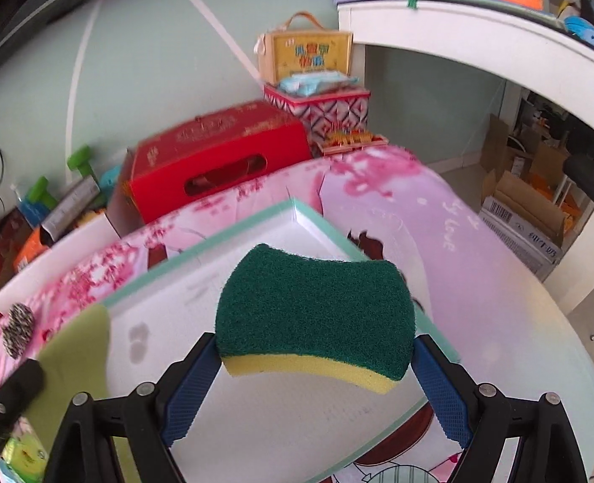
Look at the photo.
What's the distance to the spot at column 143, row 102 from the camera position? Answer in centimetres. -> 49.2cm.
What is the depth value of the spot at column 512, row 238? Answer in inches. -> 15.2in.
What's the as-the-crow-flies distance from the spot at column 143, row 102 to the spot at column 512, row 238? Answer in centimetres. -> 88.1cm.
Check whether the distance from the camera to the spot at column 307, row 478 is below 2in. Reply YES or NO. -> NO.
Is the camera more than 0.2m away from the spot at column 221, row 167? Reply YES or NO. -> YES.
